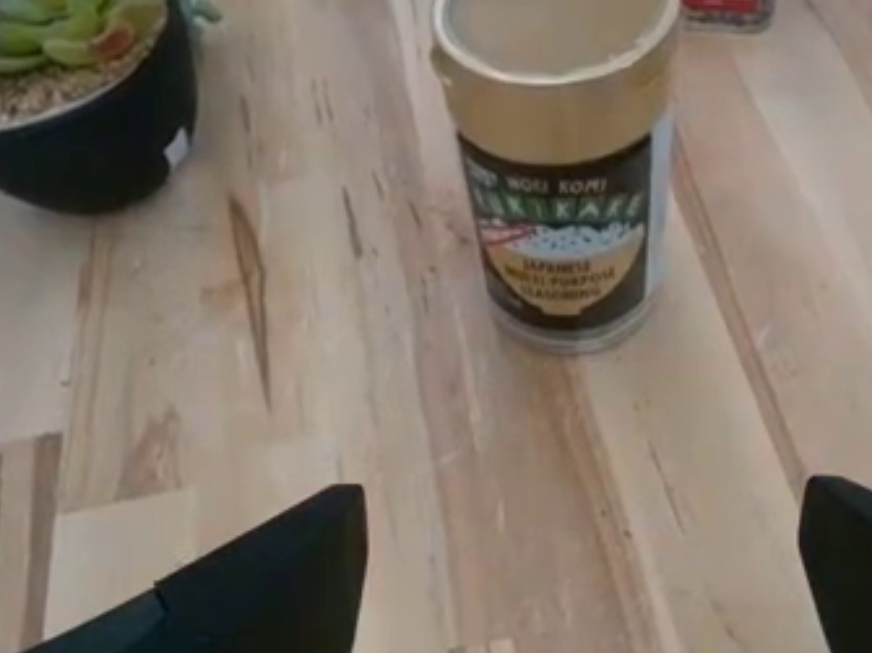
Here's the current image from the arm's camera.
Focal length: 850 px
Which of right or left would make the claim 'the potted plant isn't on the gripper's ___' a lie, judging by the camera view?
(A) right (B) left
B
To put the tan-topped jar on the opposite side of the potted plant in the camera's view, should it be moved left or right?
(A) left (B) right
A
